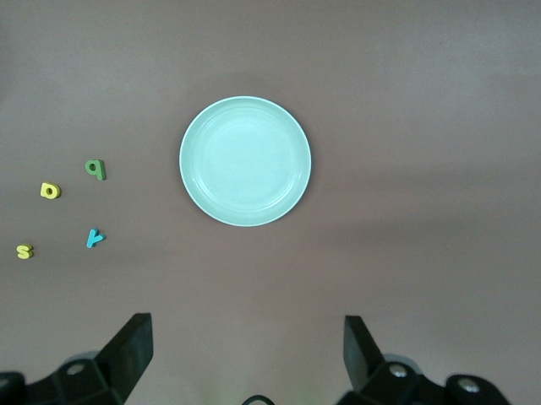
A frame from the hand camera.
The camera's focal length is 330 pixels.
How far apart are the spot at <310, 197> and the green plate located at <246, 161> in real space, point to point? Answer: 4.7 inches
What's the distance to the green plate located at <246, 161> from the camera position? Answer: 20.2 inches
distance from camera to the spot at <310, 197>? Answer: 21.0 inches
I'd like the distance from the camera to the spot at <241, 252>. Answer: 22.0 inches
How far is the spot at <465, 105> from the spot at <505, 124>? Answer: 2.9 inches
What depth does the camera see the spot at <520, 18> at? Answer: 18.3 inches
